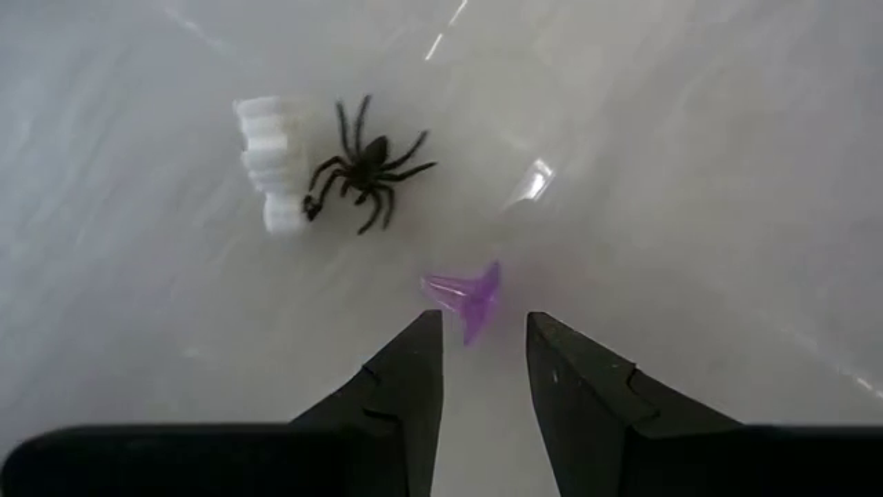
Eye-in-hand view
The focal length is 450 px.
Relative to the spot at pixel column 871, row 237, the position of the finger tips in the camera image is lower.
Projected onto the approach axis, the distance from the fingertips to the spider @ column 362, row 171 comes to 2.4 centimeters.
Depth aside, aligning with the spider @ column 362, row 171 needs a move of 3.3 centimeters left and 3.5 centimeters up.
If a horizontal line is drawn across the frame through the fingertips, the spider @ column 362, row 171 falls above it.
